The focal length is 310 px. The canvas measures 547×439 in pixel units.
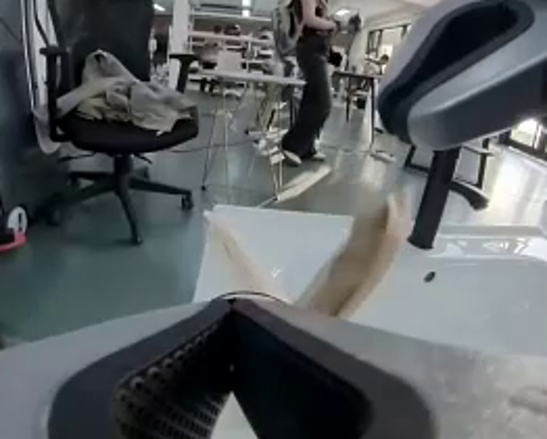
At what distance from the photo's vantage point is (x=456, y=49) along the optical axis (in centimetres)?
13.6

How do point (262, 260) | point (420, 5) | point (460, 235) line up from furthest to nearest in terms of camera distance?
point (420, 5), point (460, 235), point (262, 260)

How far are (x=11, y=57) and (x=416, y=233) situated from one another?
4.305 feet

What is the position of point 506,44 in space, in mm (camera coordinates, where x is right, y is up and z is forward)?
(106, 70, 110)

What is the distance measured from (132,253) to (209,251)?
0.83 m

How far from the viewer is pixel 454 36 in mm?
135

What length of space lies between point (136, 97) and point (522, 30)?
1.27 m

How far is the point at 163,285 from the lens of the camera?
3.419 ft

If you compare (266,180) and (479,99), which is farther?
(266,180)

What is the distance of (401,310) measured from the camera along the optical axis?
18.59 inches

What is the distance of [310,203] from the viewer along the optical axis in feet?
5.92

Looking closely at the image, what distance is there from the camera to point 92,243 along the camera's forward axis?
1129mm

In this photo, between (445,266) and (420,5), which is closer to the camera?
(445,266)

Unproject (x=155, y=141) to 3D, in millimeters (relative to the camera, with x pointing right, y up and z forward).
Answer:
(-426, 274, 1064)

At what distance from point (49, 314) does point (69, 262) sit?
0.25 m

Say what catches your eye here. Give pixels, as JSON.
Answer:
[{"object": "toothbrushes", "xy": [360, 253]}]

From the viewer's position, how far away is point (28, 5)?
786mm

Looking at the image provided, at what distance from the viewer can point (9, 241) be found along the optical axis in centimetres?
91.0
